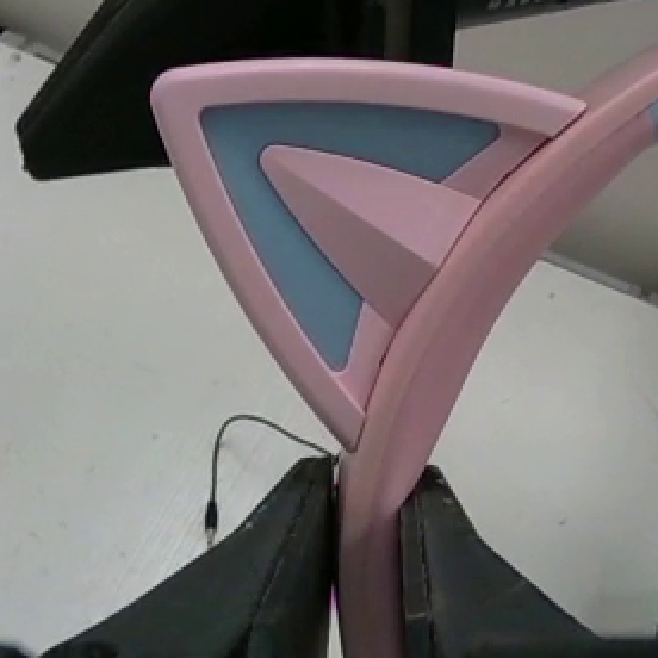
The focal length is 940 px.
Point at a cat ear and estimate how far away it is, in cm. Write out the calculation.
Position in the image: (332, 177)
Edge pixels: (170, 72), (443, 260)
Size in pixels = √((443 − 170)² + (260 − 72)²) = 331 px
True size ≈ 4.4 cm
Depth = focal length × true size ÷ size in pixels = 940 × 4.4 ÷ 331 = 12.5 cm
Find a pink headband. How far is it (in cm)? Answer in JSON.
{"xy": [432, 253], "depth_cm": 12.6}
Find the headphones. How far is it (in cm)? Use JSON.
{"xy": [375, 201], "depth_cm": 12.5}
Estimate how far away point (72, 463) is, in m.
0.633
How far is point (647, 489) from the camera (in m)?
0.700
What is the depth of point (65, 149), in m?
0.238
